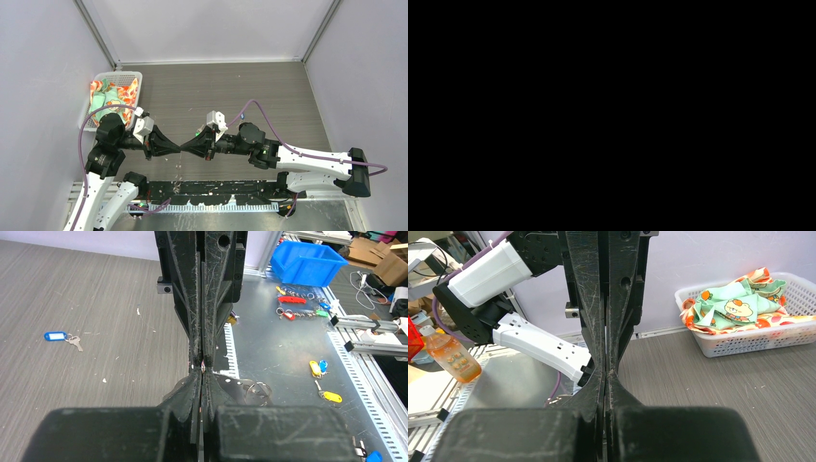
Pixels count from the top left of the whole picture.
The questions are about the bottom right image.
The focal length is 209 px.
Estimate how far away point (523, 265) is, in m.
0.278
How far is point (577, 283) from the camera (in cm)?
15.3
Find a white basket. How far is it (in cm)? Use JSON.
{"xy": [745, 344], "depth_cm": 52.0}
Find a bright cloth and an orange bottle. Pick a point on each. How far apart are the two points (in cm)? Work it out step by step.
Bright cloth: pixel (735, 306), depth ≈ 56.4 cm
Orange bottle: pixel (453, 358), depth ≈ 60.5 cm
Difference across the image ≈ 81.5 cm
Depth difference = 60.5 - 56.4 = 4.1 cm
Distance = √(difference across the image² + depth difference²) = √(81.5² + 4.1²) = 81.6 cm
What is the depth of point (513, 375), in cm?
66.8
